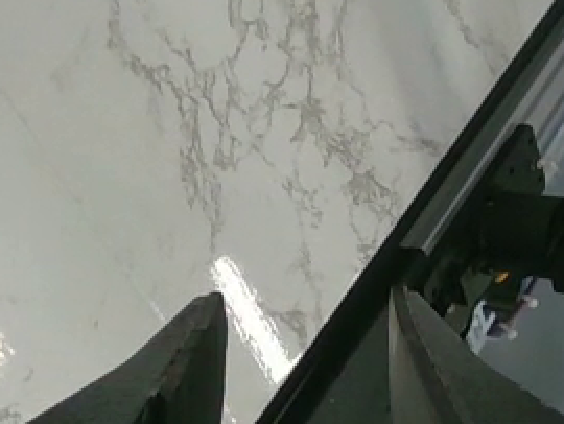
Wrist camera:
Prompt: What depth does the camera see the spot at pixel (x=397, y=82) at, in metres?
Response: ~0.540m

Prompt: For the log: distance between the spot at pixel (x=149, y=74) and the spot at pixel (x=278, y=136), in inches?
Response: ~3.8in

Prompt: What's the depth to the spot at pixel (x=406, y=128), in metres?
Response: ~0.552m

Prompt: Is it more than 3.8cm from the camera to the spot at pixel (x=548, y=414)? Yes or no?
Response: yes

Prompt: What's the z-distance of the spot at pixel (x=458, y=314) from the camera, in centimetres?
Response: ~60.8cm

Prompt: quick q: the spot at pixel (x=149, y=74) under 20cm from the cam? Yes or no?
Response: no

